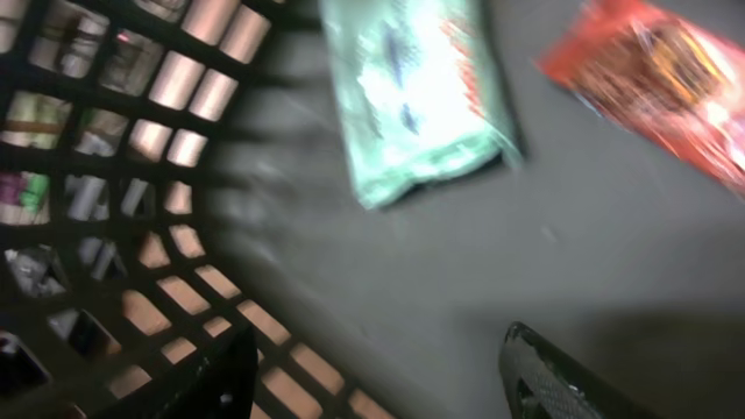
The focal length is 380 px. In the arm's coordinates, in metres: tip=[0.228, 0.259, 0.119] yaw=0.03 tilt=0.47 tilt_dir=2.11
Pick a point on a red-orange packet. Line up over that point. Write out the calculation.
Red-orange packet: at (655, 71)
Going straight down, the gripper lands at: (421, 265)
Gap right in the image ~ 0.097 m
Gap up in the image ~ 0.088 m
Image right, in the arm's axes = (cos(yaw), sin(yaw)) = (cos(0.03), sin(0.03)) = (1.000, 0.030)
Image up, in the arm's axes = (-sin(yaw), cos(yaw)) = (-0.030, 1.000)
Move = gap right * image right + gap up * image up = 0.097 * (1.000, 0.030) + 0.088 * (-0.030, 1.000) = (0.094, 0.091) m
Goal = tip + move = (0.228, 0.259) + (0.094, 0.091) = (0.322, 0.350) m
Distance to move = sqrt(0.094**2 + 0.091**2) = 0.131 m
Lined up before the move (within 0.02 m)? 0.131 >= 0.02, so no
